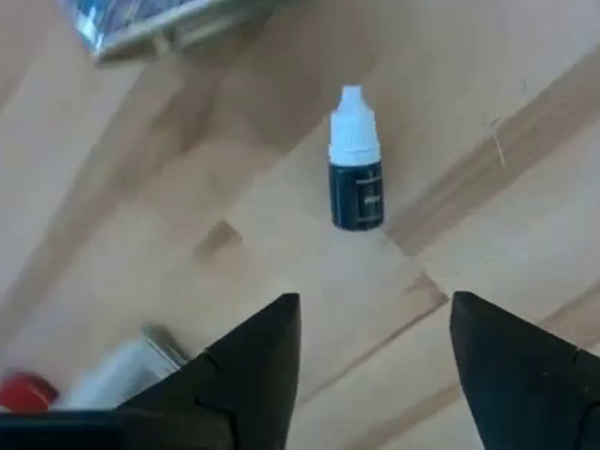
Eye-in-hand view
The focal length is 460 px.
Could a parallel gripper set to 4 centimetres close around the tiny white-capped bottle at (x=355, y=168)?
Yes.
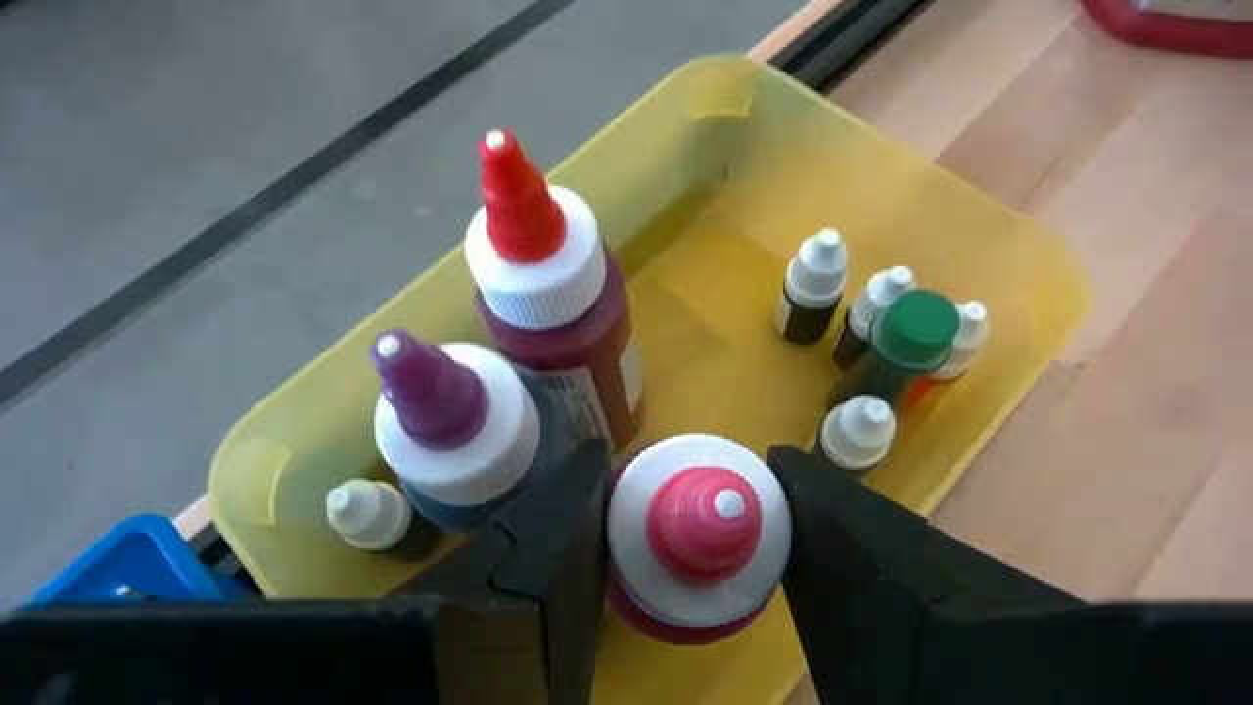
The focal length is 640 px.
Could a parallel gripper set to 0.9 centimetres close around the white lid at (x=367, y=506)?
No.
